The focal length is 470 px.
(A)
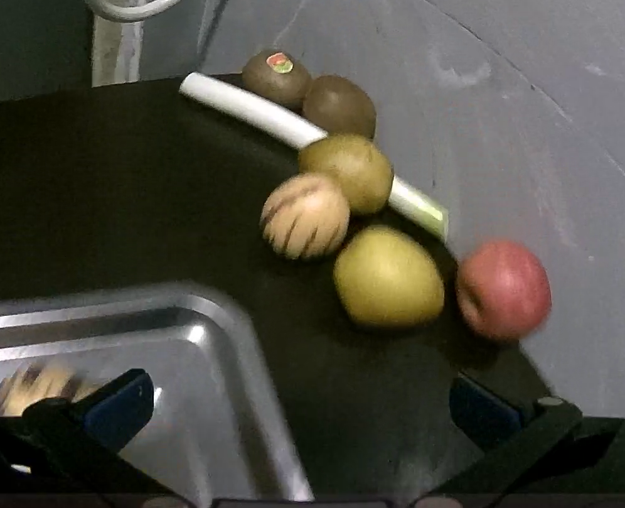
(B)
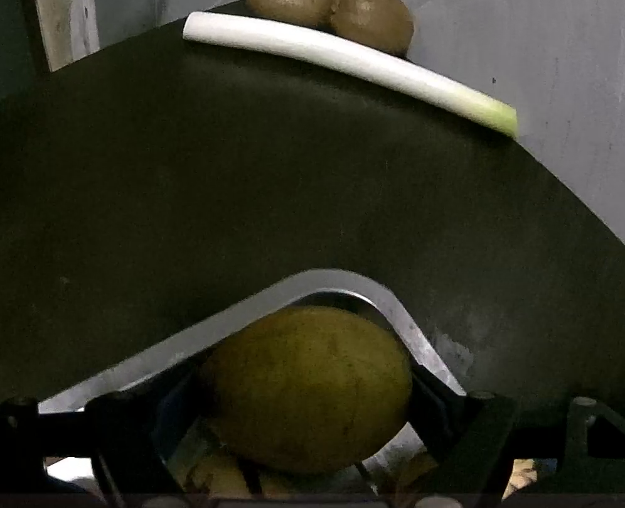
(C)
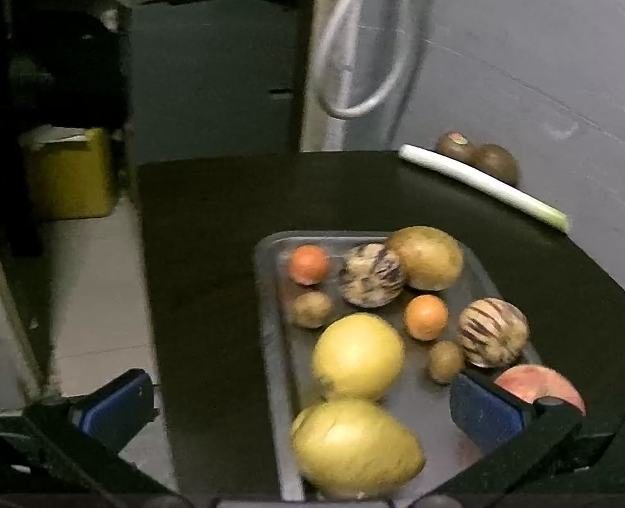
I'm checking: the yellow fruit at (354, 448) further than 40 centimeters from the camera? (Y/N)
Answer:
N
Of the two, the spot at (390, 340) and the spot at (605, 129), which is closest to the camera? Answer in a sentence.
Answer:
Looking at the spot at (390, 340) and the spot at (605, 129), the camera sits closer to the spot at (390, 340).
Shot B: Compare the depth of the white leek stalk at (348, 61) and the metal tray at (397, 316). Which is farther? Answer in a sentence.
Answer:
Depth comparison of the white leek stalk at (348, 61) and the metal tray at (397, 316): the farther is the white leek stalk.
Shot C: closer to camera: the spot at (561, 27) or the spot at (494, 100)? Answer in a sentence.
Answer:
Of the spot at (561, 27) and the spot at (494, 100), nearest the camera position is the spot at (561, 27).
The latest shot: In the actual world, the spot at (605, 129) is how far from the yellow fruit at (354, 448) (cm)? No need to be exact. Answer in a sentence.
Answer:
Between the spot at (605, 129) and the yellow fruit at (354, 448), the distance is 46 centimeters.
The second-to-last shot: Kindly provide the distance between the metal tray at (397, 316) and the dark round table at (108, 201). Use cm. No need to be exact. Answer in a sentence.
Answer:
A string stretched from the metal tray at (397, 316) to the dark round table at (108, 201) would measure 15 centimeters.
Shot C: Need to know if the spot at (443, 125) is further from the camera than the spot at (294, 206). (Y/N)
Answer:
Y
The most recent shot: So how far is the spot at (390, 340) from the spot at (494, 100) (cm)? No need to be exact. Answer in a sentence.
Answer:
The distance from the spot at (390, 340) to the spot at (494, 100) is 48 centimeters.
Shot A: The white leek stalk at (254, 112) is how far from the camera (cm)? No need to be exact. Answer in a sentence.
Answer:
The distance from the camera to the white leek stalk at (254, 112) is 36 centimeters.
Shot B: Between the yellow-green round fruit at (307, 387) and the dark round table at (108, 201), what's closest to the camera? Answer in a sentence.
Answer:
Measured from the camera, the closer of the yellow-green round fruit at (307, 387) and the dark round table at (108, 201) is the yellow-green round fruit.
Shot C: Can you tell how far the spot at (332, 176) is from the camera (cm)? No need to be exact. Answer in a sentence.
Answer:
The camera is separated from the spot at (332, 176) by 56 centimeters.
